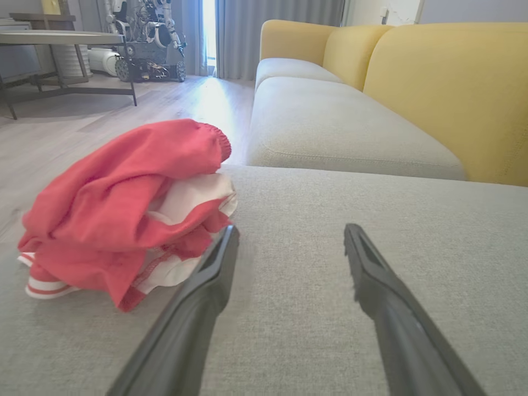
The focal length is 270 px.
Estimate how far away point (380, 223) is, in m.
0.325
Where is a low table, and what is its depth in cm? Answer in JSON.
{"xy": [47, 42], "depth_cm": 145.4}
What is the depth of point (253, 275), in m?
0.242
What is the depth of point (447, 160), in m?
0.700
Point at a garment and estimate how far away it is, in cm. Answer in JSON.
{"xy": [127, 211], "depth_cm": 16.2}
